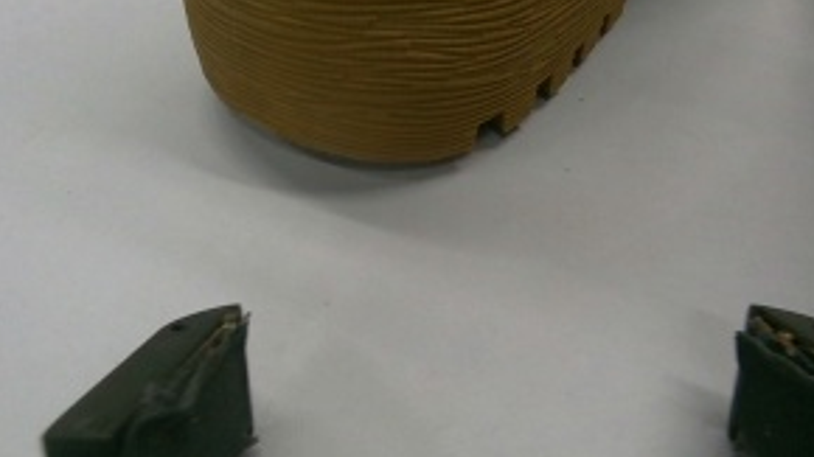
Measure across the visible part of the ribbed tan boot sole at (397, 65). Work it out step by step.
Actual size ≈ 8.9 cm
Edge pixels: (203, 65), (576, 65)
Size in pixels = 576 − 203 = 373 px
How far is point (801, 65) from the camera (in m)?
0.163
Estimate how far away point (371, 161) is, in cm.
14.2
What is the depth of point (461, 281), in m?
0.123
